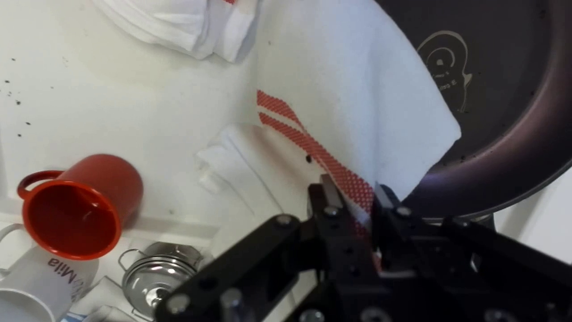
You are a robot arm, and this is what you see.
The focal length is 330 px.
depth of the surface at <251, 43>
In centimeters, please.
~33.2 centimeters.
Depth-wise, the surface at <502, 164> or the surface at <384, 289>: which comes first?
The surface at <384, 289>.
I'm trying to figure out if the surface at <550, 104> or the surface at <131, 235> is closer to the camera. Which?
The surface at <550, 104>.
How far does the camera sit from the surface at <213, 110>? In centimeters, please.
~35.7 centimeters.
Estimate how far from the lens the surface at <56, 227> is. In centimeters, please.
~34.1 centimeters.
Report the point-to-point distance between the surface at <213, 110> and the surface at <502, 164>. In centimeters, please.
~32.2 centimeters.
